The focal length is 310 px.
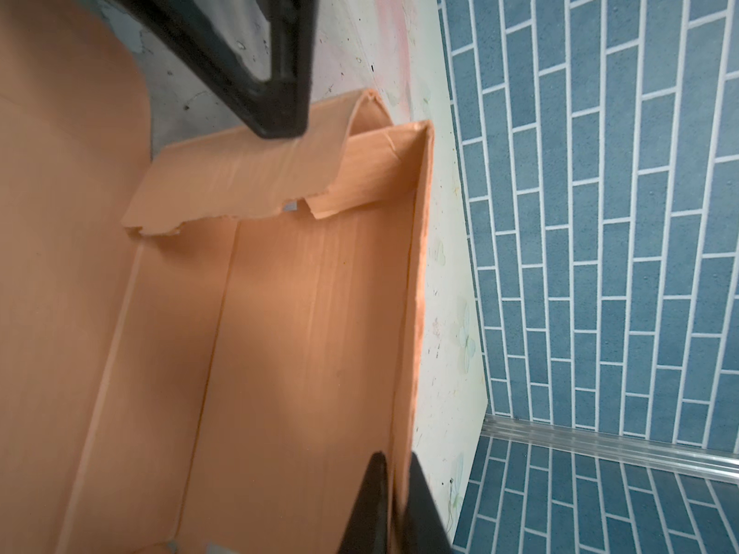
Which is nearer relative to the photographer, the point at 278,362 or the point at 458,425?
the point at 278,362

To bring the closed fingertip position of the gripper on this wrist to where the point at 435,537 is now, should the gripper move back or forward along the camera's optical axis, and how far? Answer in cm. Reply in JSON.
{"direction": "back", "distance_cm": 3.1}

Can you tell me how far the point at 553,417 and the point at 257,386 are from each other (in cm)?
71.7

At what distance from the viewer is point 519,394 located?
2.169ft

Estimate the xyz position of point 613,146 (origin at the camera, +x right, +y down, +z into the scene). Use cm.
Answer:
(35.6, -17.9, 44.1)

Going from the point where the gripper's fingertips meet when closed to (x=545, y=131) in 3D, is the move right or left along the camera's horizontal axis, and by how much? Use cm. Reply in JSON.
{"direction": "right", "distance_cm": 26.9}

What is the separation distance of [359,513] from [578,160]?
1.832 ft

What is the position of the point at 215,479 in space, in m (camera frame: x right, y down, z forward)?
(-0.064, 0.080, 0.132)

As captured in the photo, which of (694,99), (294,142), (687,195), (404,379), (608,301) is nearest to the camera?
(404,379)

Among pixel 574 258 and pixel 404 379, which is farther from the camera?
pixel 574 258

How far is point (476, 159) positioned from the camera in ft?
1.774

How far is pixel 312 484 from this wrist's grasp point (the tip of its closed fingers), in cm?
3.8

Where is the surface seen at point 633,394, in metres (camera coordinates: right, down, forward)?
(0.495, 0.206, 0.546)

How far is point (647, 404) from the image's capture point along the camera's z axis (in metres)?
0.540

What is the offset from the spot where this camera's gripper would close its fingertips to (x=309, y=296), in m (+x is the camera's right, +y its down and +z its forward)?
(-0.031, -0.046, 0.046)

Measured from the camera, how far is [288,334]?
0.450ft

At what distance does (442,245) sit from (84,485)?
43.0 cm

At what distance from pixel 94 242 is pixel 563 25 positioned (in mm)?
571

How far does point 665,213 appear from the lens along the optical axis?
0.436 meters

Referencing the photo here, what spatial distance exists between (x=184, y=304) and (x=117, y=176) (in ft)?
0.171

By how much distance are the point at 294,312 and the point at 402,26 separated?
1.258ft

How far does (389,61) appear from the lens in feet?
1.131

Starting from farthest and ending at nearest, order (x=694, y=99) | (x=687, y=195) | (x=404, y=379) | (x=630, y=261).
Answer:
(x=630, y=261) → (x=687, y=195) → (x=694, y=99) → (x=404, y=379)

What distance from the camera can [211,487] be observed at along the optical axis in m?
0.132

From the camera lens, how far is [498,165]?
0.527 m

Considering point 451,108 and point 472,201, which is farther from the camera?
point 472,201

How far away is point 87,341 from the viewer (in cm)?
11.5
